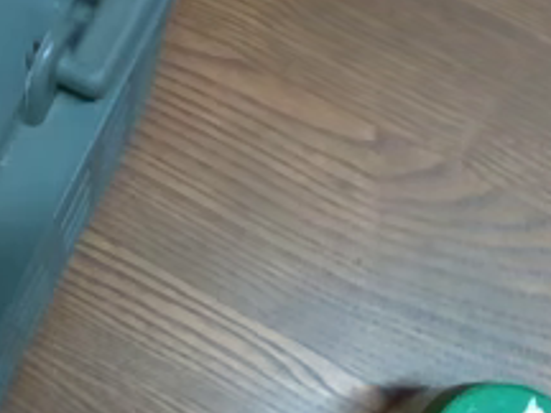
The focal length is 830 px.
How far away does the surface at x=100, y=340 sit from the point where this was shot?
Approx. 40.9 cm
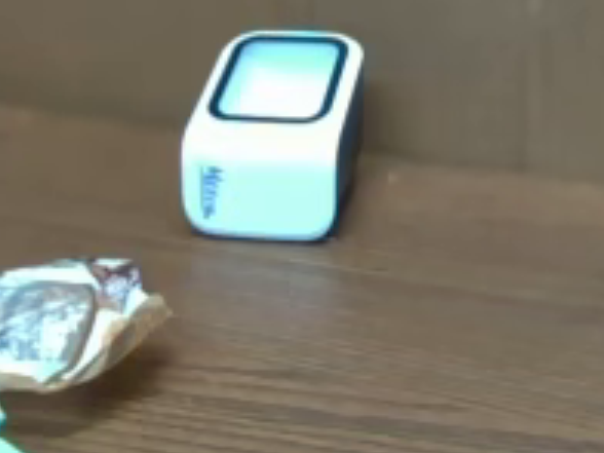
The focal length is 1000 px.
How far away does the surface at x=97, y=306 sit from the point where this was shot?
Approx. 46.3 cm
